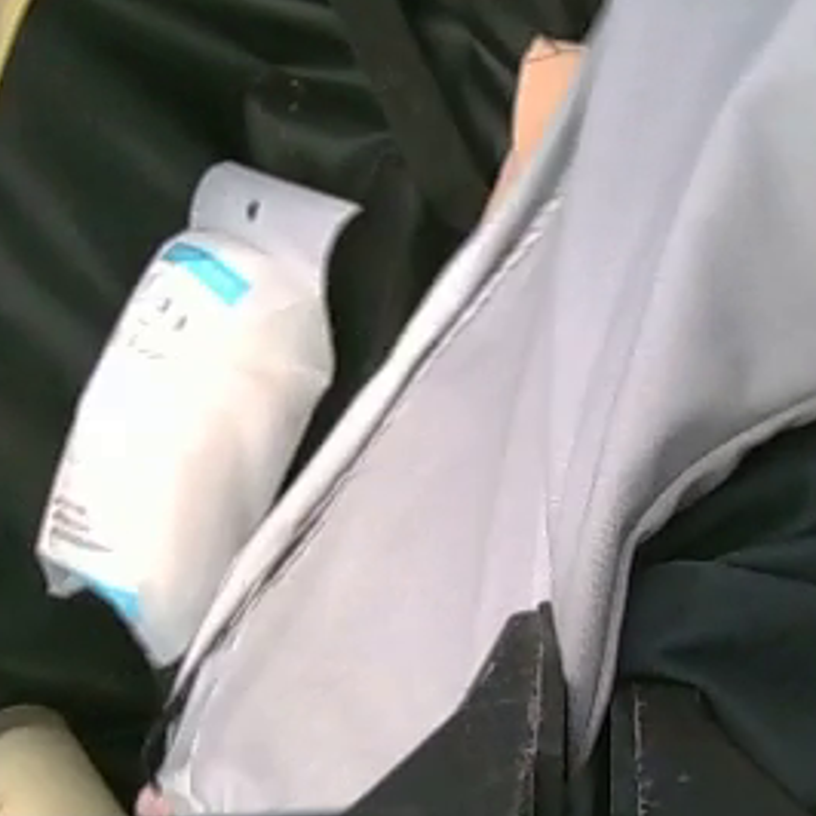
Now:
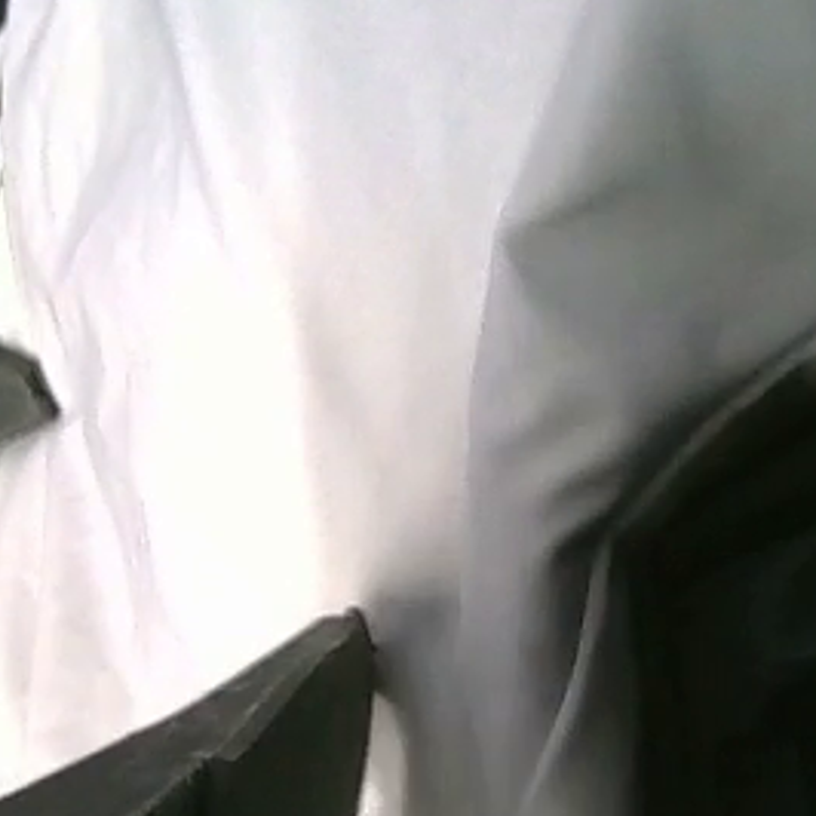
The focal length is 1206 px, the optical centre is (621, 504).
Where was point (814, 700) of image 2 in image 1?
moved
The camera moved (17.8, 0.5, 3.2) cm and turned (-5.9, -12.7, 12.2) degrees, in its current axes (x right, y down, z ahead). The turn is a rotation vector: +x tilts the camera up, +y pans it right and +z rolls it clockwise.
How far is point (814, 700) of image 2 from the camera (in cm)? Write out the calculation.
In image 1: it moved, so can't triangulate
Depth by eye ≈ 11.6 cm
